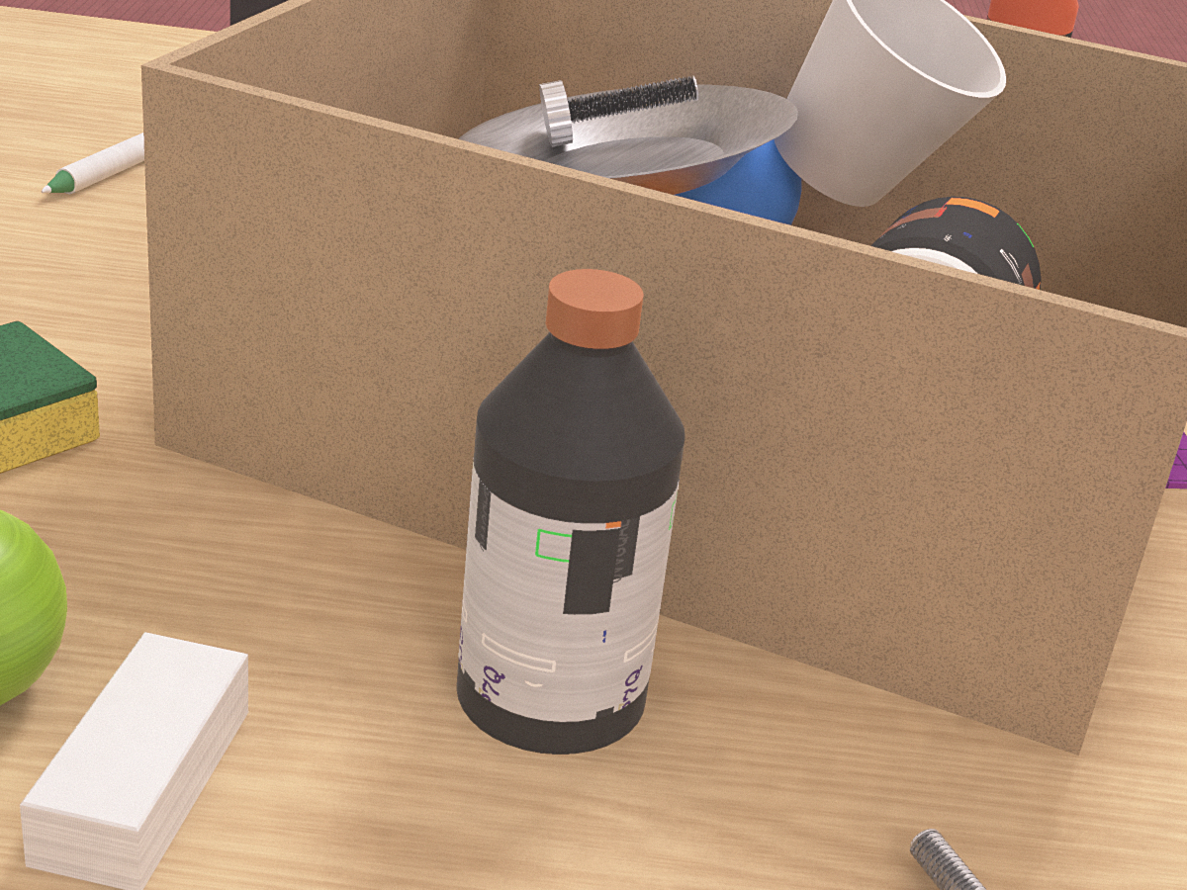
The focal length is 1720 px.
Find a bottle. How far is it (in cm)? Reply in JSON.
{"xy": [569, 528], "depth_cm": 55.1}
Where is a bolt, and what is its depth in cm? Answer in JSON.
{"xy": [606, 104], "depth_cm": 78.4}
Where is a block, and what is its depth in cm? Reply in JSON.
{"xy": [136, 762], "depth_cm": 53.7}
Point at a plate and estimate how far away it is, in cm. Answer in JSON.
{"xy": [652, 137], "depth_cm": 79.9}
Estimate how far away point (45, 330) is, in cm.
82.0
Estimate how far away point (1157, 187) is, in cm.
81.8
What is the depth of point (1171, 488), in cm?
79.9
